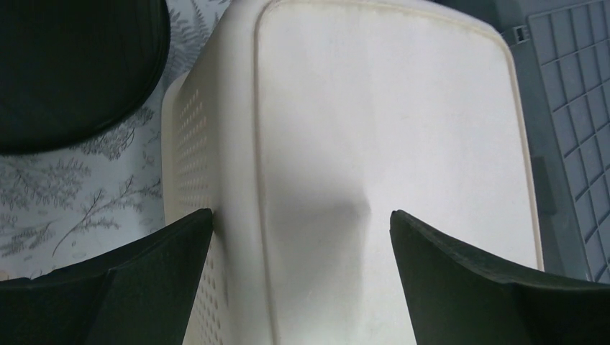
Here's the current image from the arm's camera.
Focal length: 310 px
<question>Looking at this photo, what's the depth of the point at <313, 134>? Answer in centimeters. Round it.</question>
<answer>15 cm</answer>
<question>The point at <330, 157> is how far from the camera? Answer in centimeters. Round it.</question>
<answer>16 cm</answer>
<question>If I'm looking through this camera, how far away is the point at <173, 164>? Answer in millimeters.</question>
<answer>261 mm</answer>
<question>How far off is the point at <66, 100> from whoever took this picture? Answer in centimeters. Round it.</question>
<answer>23 cm</answer>
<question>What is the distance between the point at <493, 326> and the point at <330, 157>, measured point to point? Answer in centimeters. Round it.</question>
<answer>10 cm</answer>
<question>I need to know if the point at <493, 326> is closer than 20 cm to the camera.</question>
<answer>yes</answer>
